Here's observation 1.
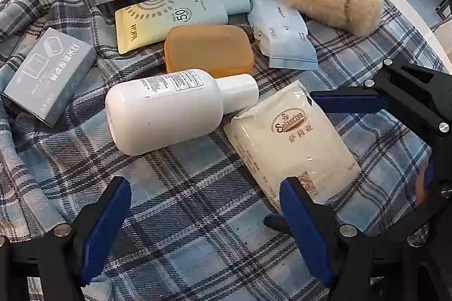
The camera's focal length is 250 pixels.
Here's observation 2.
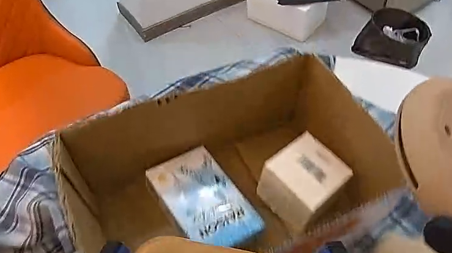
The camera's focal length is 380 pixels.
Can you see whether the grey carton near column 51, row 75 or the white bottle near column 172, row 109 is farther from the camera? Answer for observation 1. I'd go with the grey carton.
